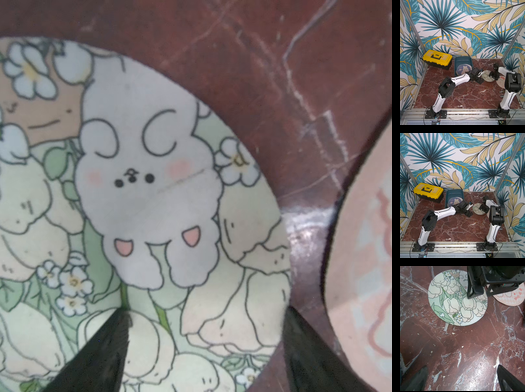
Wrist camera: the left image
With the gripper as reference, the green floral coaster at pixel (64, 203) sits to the left.
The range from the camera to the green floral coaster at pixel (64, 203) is 0.08 m.
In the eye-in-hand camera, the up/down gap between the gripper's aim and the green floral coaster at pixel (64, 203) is 0.05 m up.
